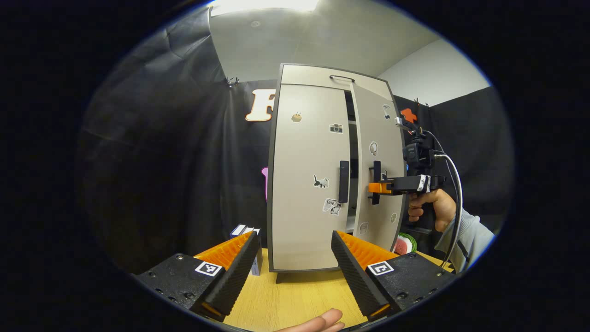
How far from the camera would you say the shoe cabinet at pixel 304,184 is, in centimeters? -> Approximately 45.2 cm.
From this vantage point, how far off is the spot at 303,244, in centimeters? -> Close to 43.6 cm.
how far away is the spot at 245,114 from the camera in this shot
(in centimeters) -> Roughly 92.7 cm.
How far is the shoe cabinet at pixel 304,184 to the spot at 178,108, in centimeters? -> Looks like 62.5 cm.
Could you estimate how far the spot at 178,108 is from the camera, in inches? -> 16.8 in from the camera.
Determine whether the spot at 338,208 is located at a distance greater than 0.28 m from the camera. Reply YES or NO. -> YES
